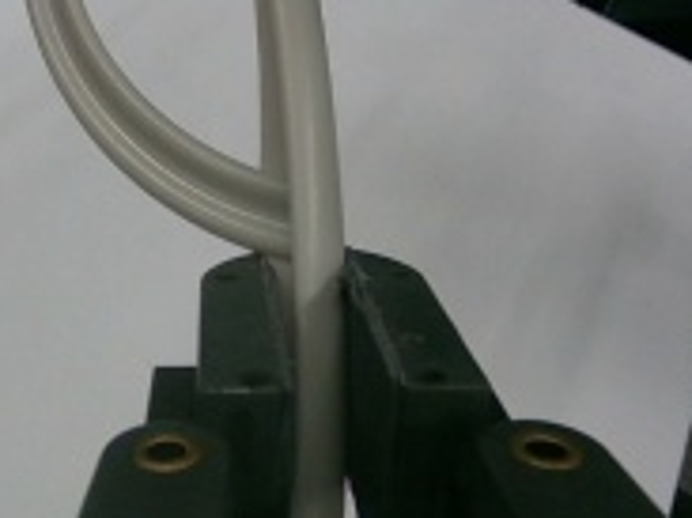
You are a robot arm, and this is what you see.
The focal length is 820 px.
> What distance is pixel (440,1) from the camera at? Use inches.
19.6 in
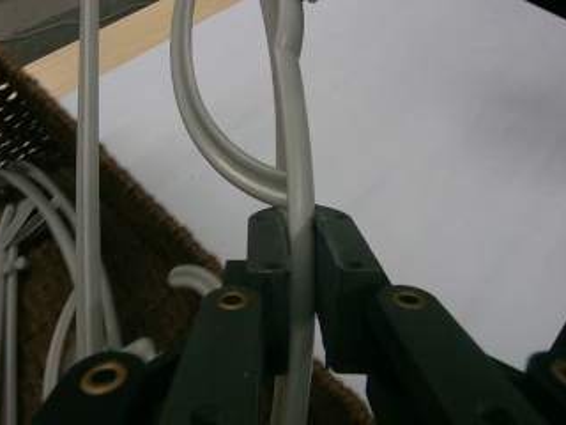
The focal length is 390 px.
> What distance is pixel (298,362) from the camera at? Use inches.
3.4 in
